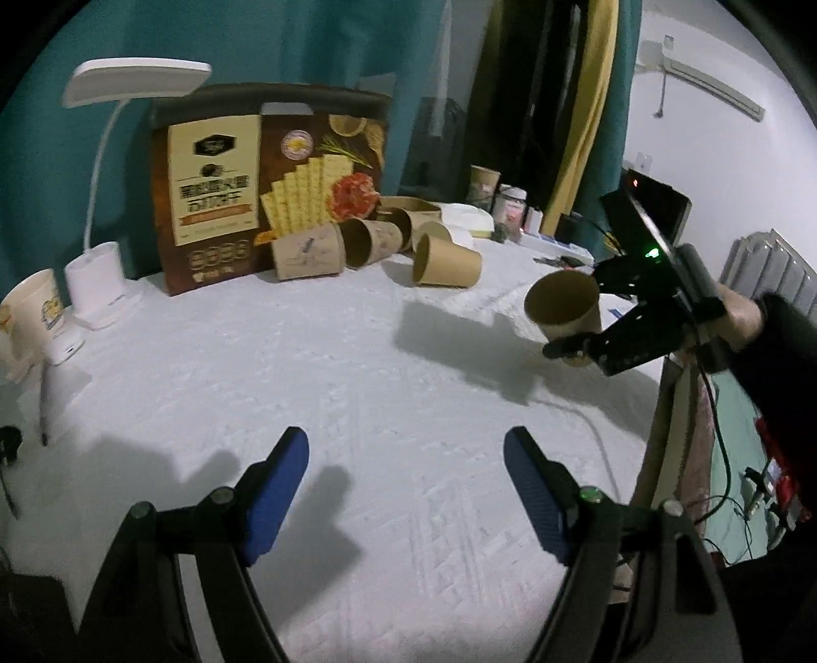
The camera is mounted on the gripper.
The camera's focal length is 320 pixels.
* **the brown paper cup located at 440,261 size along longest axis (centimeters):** 9.0
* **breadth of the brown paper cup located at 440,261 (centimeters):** 5.7
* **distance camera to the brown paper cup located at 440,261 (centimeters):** 38.0
